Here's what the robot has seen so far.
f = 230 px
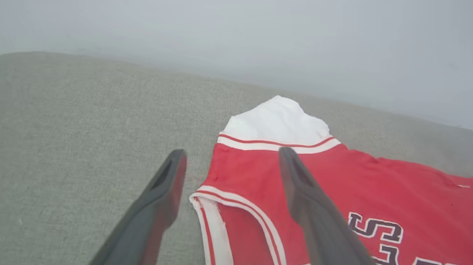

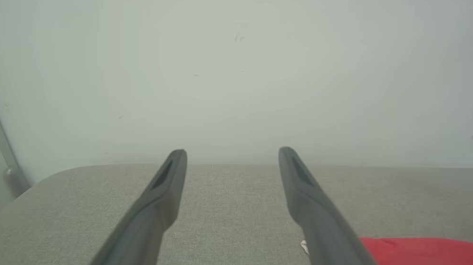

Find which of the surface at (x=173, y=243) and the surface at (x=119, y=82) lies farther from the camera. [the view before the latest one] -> The surface at (x=119, y=82), I'd say.
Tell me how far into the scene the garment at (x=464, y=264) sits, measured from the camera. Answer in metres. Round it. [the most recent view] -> I'd estimate 0.25 meters.
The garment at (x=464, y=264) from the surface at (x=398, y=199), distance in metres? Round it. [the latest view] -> Best guess: 0.15 meters.
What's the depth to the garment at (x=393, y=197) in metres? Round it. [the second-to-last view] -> About 0.28 meters.
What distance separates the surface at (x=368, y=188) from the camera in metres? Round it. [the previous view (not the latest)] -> I'd estimate 0.29 meters.
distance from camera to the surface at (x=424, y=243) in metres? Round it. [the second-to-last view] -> Somewhere near 0.25 meters.
